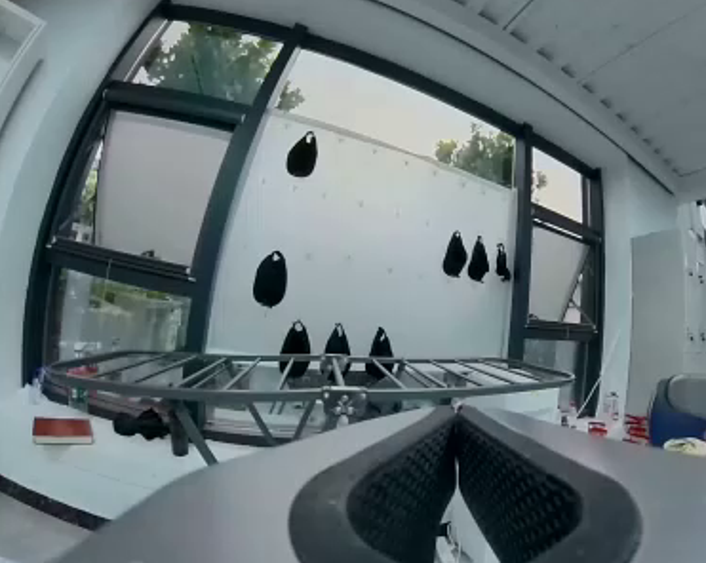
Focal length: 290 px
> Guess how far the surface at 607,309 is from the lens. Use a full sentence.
The surface at 607,309 sits 5.1 ft from the camera.
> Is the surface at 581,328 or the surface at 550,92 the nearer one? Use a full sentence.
Of the surface at 581,328 and the surface at 550,92, nearest the camera position is the surface at 550,92.
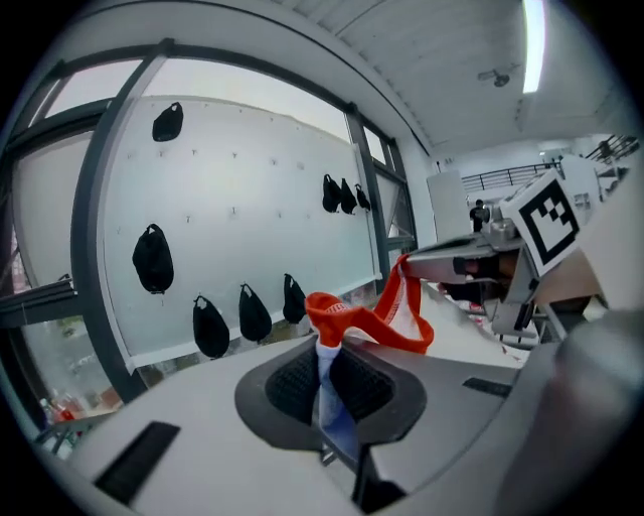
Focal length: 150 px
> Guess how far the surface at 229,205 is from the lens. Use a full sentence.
The surface at 229,205 sits 1.9 ft from the camera.
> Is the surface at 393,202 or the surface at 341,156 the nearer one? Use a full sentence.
Of the surface at 393,202 and the surface at 341,156, nearest the camera position is the surface at 341,156.
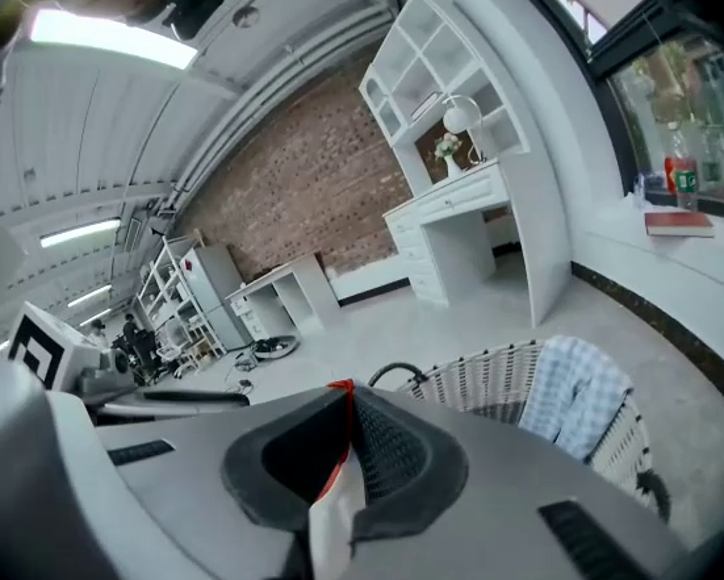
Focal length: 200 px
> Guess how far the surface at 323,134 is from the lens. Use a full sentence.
The surface at 323,134 sits 5.8 ft from the camera.
